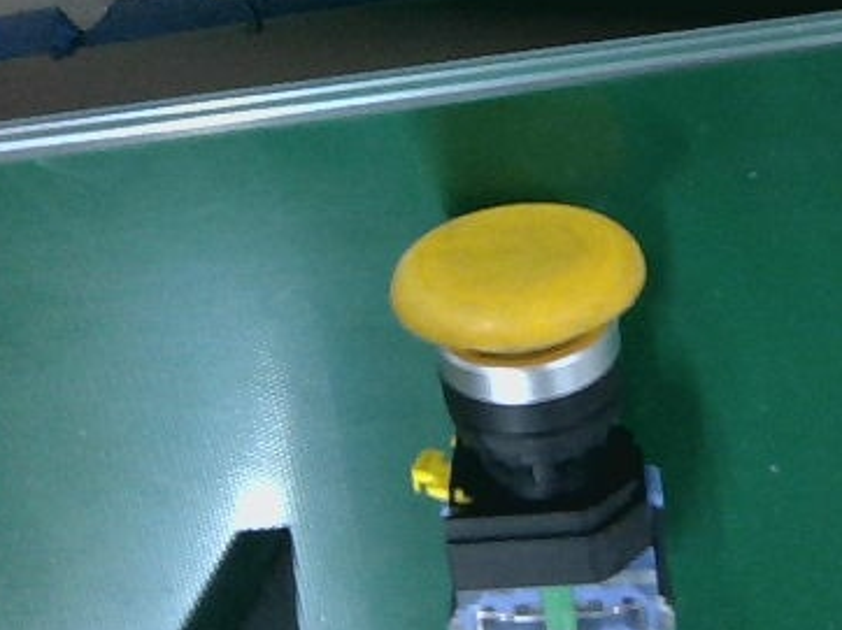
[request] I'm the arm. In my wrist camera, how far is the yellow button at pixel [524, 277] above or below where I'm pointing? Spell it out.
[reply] Up by four centimetres
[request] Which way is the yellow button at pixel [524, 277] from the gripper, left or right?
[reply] Left
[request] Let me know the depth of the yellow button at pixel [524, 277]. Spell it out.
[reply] Seventeen centimetres
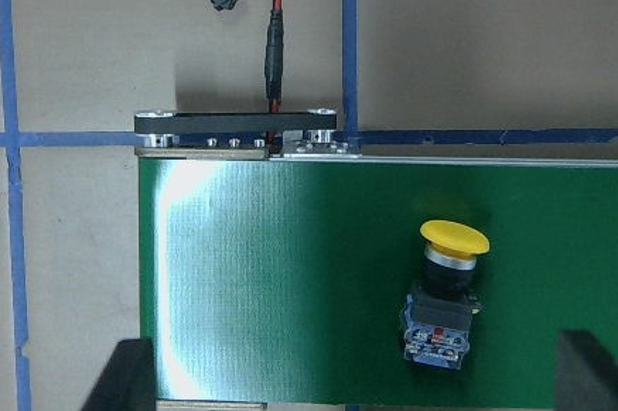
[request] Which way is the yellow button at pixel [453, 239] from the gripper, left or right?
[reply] Right
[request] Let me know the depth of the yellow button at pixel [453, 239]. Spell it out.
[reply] Thirty-eight centimetres
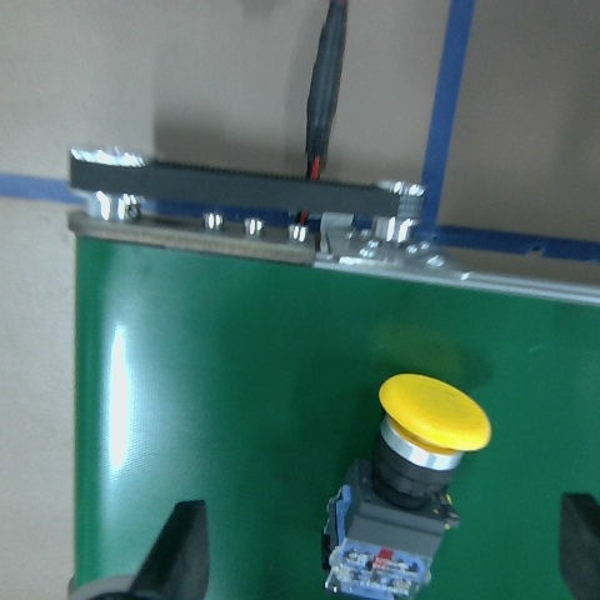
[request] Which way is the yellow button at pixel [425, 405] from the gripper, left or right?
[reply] Right
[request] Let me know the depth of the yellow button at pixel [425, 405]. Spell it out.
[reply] Nineteen centimetres
